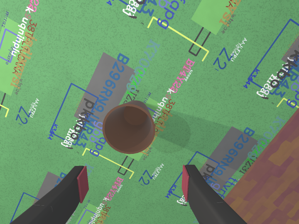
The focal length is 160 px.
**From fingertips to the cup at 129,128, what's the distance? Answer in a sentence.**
The separation between the fingertips and the cup at 129,128 measures 6.1 in.

